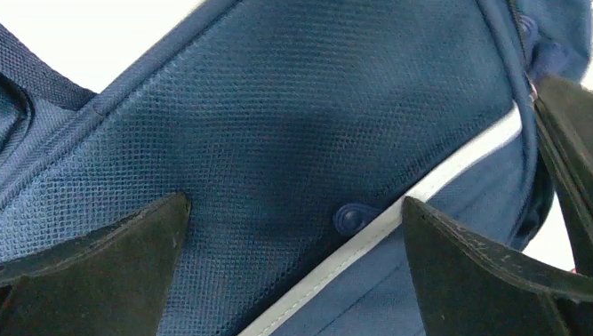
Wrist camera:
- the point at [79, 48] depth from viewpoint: 107 millimeters
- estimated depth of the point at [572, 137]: 140 millimeters
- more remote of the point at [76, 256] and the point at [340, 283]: The point at [340, 283]
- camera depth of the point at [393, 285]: 166 millimeters
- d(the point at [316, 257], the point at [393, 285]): 41 millimeters
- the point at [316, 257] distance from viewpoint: 150 millimeters
